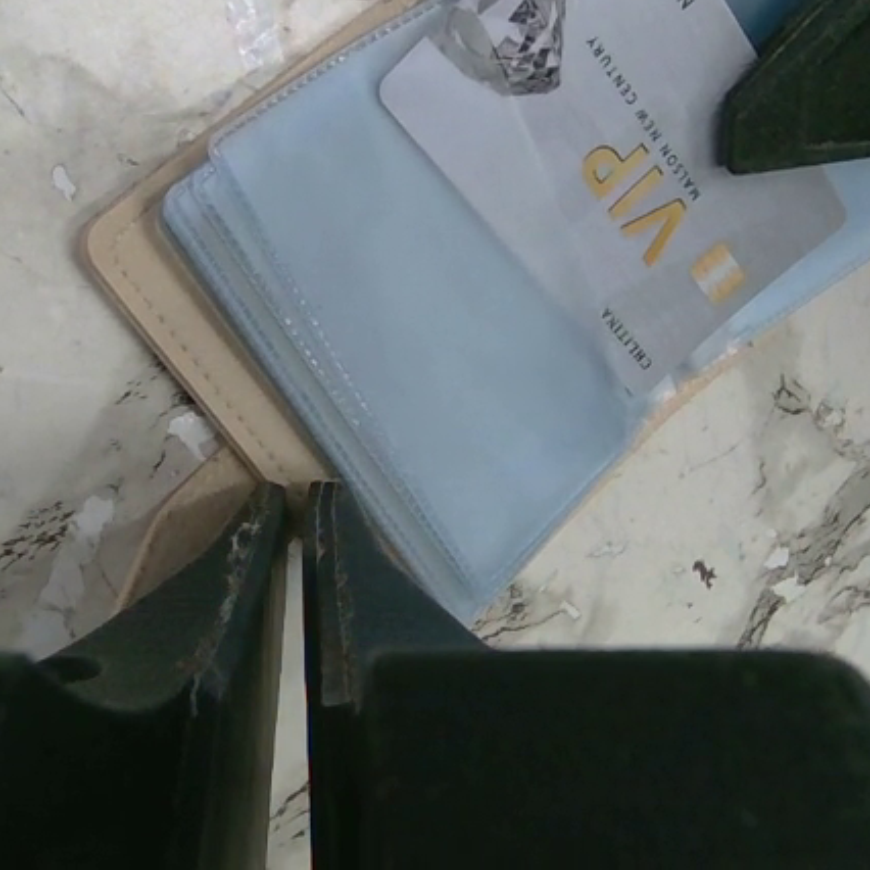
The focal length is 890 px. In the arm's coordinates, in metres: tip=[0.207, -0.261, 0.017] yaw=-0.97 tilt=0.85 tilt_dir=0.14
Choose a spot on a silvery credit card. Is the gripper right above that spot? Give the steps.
Silvery credit card: at (562, 84)
Where the gripper would land: (287, 493)
Error right in the image: about 0.045 m
Error up in the image: about 0.070 m
Image right, in the arm's axes = (cos(yaw), sin(yaw)) = (cos(-0.97), sin(-0.97)) = (0.565, -0.825)
Image up, in the arm's axes = (-sin(yaw), cos(yaw)) = (0.825, 0.565)
Move = error right * image right + error up * image up = 0.045 * (0.565, -0.825) + 0.070 * (0.825, 0.565) = (0.083, 0.002) m
New position = tip + move = (0.207, -0.261) + (0.083, 0.002) = (0.290, -0.259) m
Distance to move = sqrt(0.083^2 + 0.002^2) = 0.083 m
Lined up (within 0.02 m)? 0.083 >= 0.02, so no
